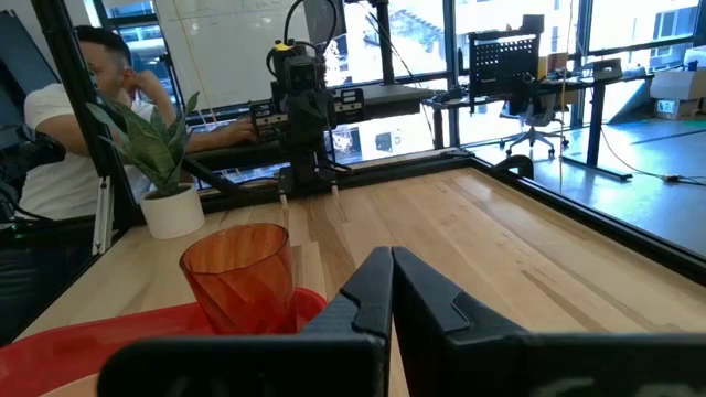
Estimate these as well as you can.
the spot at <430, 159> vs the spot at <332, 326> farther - the spot at <430, 159>
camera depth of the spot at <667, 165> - 301.5 cm
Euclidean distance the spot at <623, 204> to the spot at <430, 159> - 236.6 cm
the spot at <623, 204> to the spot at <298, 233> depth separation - 190.4 cm
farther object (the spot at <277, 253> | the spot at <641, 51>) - the spot at <641, 51>
